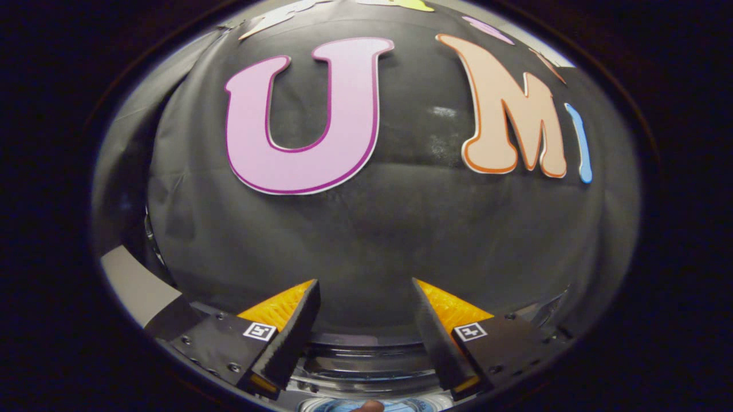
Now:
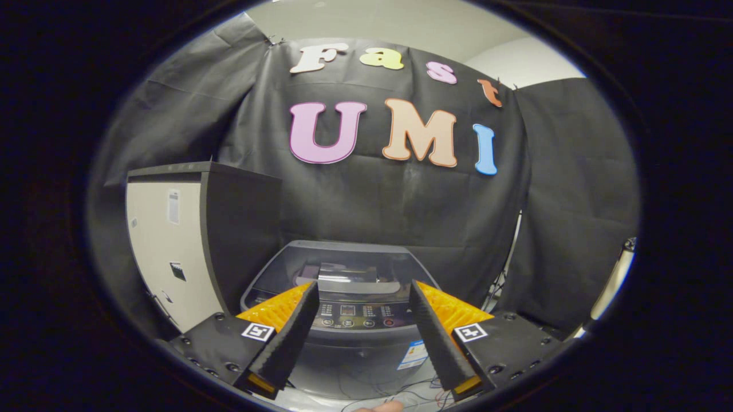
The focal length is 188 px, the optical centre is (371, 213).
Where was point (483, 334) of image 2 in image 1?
on the gripper
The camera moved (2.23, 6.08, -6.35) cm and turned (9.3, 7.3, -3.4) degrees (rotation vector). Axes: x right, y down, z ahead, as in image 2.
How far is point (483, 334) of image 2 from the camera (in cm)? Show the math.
In image 1: it moves with the camera, so can't triangulate
Depth by eye ≈ 5.9 cm
